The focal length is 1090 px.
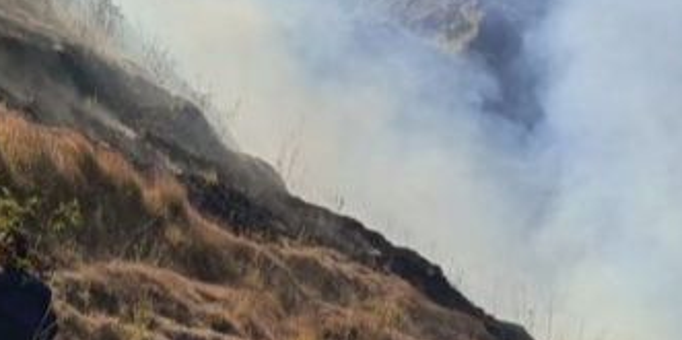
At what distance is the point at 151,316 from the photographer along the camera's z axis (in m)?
10.3

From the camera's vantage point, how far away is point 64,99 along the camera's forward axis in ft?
60.1

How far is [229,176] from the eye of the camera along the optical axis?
746 inches

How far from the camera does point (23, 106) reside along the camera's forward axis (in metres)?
15.6

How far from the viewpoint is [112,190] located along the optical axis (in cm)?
1238

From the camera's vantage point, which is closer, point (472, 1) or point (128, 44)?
point (128, 44)

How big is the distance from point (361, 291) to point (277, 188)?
5788mm

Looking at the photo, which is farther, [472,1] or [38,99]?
[472,1]

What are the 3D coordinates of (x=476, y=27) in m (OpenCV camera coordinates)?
(6.18, -6.57, 52.89)

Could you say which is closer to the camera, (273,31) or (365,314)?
(365,314)

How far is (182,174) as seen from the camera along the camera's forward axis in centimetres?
1634

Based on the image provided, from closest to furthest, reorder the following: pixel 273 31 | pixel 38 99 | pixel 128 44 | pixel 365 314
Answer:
pixel 365 314 < pixel 38 99 < pixel 128 44 < pixel 273 31

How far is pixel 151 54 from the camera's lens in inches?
1208

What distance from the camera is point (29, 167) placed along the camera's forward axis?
11633 mm

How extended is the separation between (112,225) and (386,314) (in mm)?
3842

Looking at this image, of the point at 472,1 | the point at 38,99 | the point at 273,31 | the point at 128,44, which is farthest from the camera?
the point at 472,1

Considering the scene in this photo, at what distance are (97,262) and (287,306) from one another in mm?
2737

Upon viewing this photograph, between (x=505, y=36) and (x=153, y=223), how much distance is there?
138 feet

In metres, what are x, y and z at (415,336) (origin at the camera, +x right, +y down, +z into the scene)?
(0.92, 2.10, 13.92)

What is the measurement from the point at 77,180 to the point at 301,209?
6.91 m

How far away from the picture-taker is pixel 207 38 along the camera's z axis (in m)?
45.2

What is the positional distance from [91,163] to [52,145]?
0.50 metres

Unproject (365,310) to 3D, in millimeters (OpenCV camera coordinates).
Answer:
(303, 1778, 13966)
